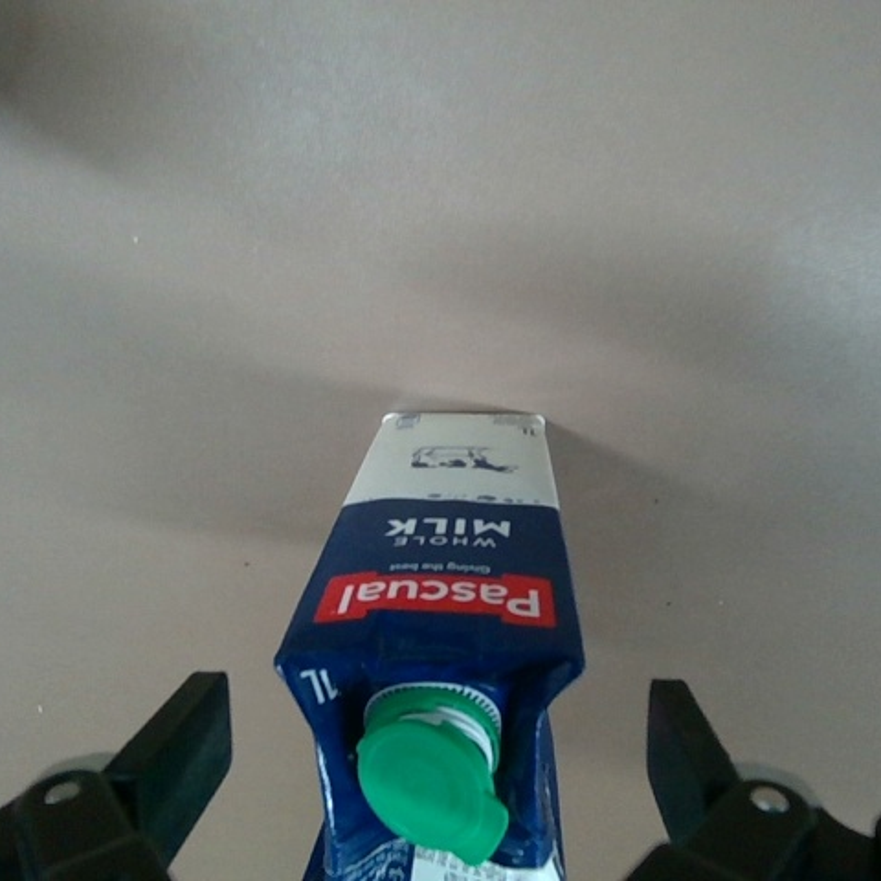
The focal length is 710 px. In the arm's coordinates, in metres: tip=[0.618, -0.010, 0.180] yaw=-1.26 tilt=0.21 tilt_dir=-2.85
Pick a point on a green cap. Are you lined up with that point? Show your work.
Green cap: at (428, 751)
Spot straight below the gripper: (440, 717)
Gap right in the image ~ -0.001 m
Gap up in the image ~ 0.010 m (measured in the arm's xy plane; from this camera angle, the point appears below the landing spot)
Image right, in the arm's axes = (cos(yaw), sin(yaw)) = (cos(-1.26), sin(-1.26)) = (0.306, -0.952)
Image up, in the arm's axes = (-sin(yaw), cos(yaw)) = (0.952, 0.306)
Move = gap right * image right + gap up * image up = -0.001 * (0.306, -0.952) + 0.010 * (0.952, 0.306) = (0.009, 0.004) m
New position = tip + move = (0.618, -0.010) + (0.009, 0.004) = (0.627, -0.006) m
Length of the move = sqrt(0.009**2 + 0.004**2) = 0.010 m
Lined up (within 0.02 m)? 0.010 < 0.02, so yes
